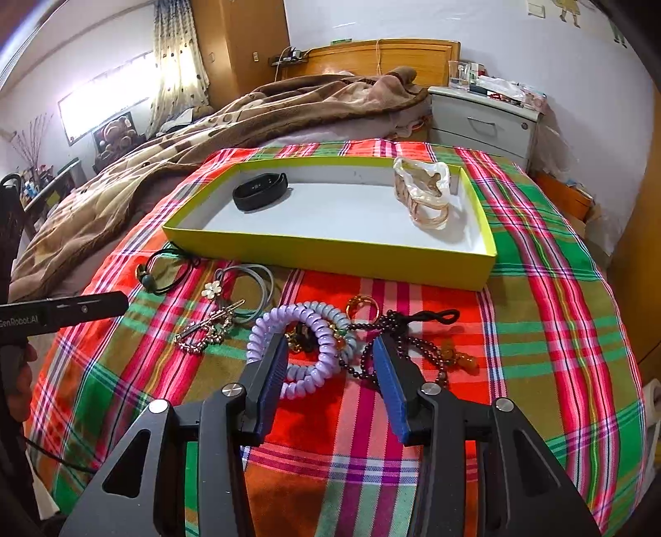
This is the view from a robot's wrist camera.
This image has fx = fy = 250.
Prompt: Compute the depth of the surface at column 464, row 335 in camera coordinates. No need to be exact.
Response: It's 14 cm away.

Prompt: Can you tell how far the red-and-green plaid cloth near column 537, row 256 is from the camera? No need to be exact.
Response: Looks like 17 cm.

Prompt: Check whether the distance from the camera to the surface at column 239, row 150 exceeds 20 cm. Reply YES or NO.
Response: YES

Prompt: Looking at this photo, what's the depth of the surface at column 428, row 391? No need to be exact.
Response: About 7 cm.

